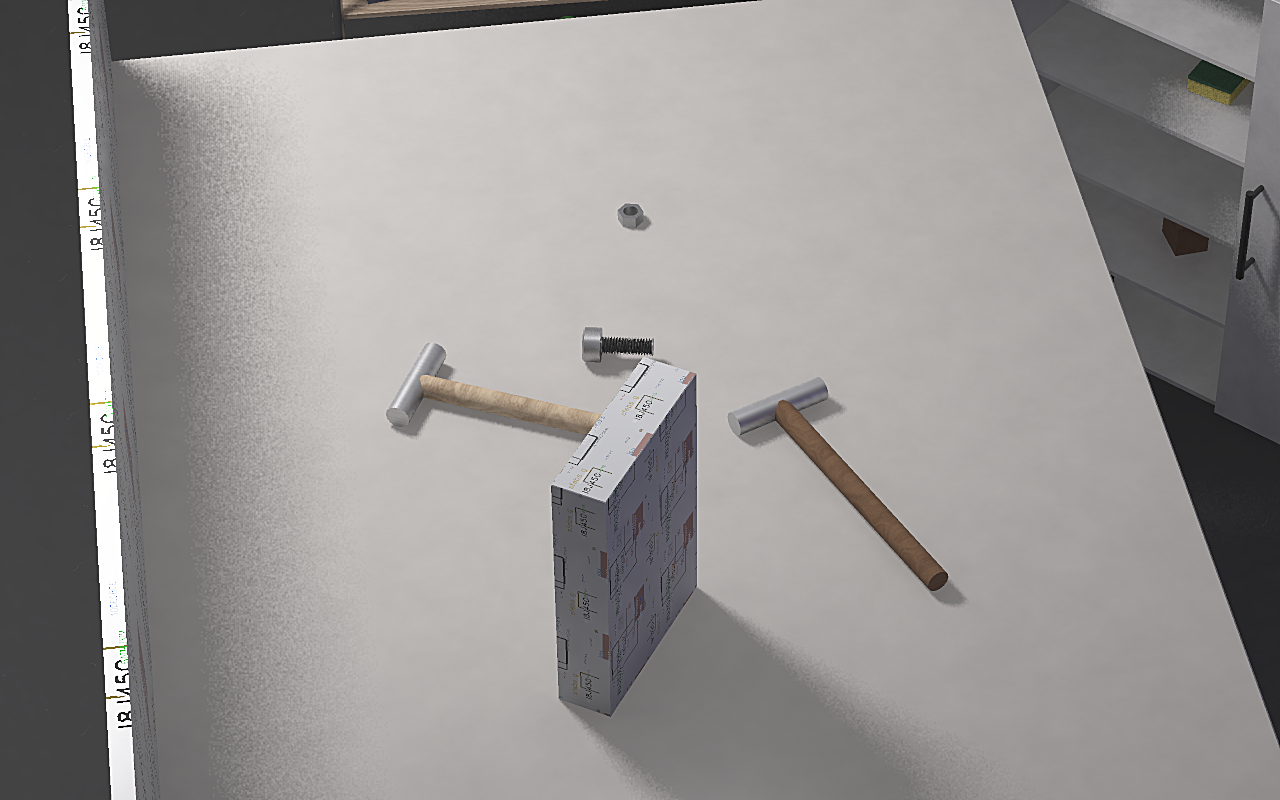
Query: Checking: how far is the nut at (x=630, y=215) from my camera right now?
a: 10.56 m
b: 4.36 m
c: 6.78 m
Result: b
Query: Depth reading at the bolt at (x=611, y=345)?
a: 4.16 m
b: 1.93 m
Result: a
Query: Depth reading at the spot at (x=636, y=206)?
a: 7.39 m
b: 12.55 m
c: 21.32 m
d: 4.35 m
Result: d
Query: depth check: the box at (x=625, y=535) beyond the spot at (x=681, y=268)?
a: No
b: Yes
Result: a
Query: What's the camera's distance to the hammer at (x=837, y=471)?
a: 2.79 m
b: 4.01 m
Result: b
